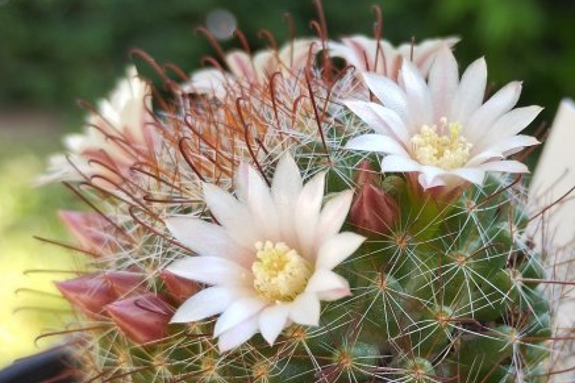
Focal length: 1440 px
The white cactus flower at column 263, row 253 appears at a camera distance of 5.6 inches.
The camera is separated from the flower petal at column 308, row 215 by 5.6 inches.
Measured in 3D, the distance from the spot at pixel column 500, row 352 to the spot at pixel column 500, row 228 is 0.5 inches.
From the lens, the spot at pixel column 500, row 228 is about 6.1 inches away.
The z-distance from the camera to the spot at pixel column 401, row 105 is 5.9 inches.
The depth at the spot at pixel column 440, row 265 is 5.9 inches.
